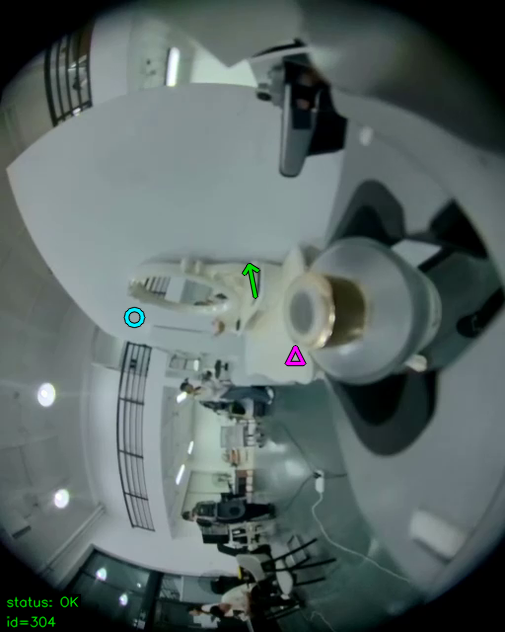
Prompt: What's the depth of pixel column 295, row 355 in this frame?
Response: 42 cm

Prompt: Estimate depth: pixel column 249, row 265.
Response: 65 cm

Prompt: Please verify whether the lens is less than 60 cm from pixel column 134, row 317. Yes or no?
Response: no

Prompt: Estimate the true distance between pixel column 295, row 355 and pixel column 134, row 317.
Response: 177 cm

